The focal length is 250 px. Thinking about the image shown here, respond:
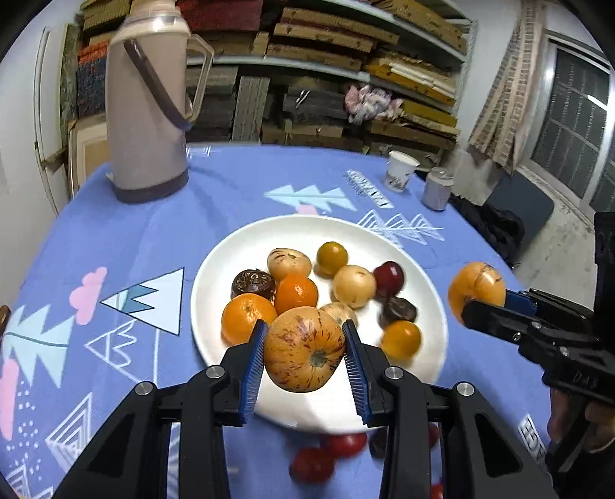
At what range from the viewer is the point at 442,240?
42.3 cm

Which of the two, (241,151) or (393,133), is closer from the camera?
(241,151)

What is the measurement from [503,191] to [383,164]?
3.393 feet

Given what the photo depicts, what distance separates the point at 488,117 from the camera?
109.9cm

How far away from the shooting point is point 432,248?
0.391 m

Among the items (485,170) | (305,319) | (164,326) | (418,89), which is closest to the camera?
(305,319)

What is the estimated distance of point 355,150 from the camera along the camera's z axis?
1441mm

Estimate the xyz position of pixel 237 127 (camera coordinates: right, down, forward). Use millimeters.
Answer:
(-397, -702, 1238)

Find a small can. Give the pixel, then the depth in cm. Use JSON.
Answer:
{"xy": [438, 189], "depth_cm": 48.7}

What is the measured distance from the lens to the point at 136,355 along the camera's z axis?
0.560 ft

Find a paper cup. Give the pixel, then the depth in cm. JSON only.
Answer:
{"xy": [400, 171], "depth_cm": 51.9}

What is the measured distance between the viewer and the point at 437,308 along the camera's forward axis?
239 millimetres

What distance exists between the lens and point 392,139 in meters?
1.365

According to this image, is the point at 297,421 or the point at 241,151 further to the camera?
the point at 241,151

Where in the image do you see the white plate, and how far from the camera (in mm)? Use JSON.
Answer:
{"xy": [233, 264], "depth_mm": 258}

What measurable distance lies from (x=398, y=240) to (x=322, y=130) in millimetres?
1169

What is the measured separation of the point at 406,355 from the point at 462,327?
0.442 feet

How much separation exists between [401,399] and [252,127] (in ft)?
4.790

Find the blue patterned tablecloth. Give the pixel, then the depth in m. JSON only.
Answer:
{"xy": [106, 240], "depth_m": 0.270}

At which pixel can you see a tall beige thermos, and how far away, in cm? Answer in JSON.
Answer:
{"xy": [145, 109], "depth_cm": 26.7}

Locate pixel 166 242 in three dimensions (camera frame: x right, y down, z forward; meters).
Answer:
(-0.190, -0.011, 0.291)

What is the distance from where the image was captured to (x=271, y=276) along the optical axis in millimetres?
242

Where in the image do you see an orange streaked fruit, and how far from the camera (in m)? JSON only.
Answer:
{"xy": [304, 348], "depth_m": 0.095}
